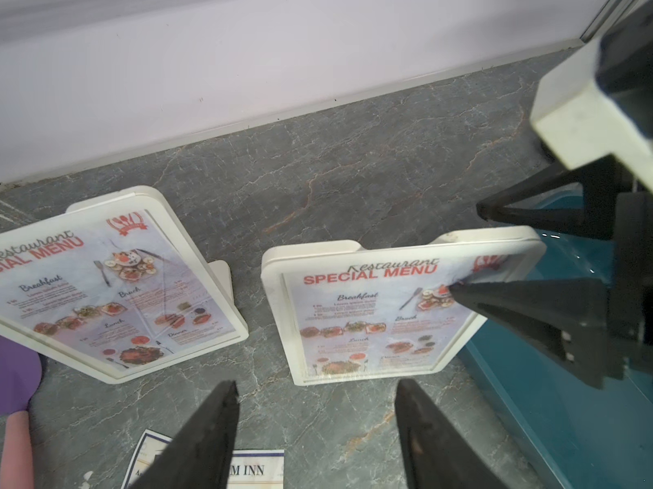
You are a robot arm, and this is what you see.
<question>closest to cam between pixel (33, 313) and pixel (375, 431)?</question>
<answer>Should be pixel (33, 313).</answer>
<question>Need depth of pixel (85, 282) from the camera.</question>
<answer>Close to 19.9cm.</answer>
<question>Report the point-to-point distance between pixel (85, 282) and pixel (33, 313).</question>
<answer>Just about 5.2cm.</answer>
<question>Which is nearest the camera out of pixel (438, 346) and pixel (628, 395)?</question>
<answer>Pixel (438, 346) is closer to the camera.</answer>
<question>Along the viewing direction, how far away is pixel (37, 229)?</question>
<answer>Roughly 16.1cm.</answer>
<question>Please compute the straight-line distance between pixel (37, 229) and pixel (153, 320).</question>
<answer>Roughly 12.4cm.</answer>
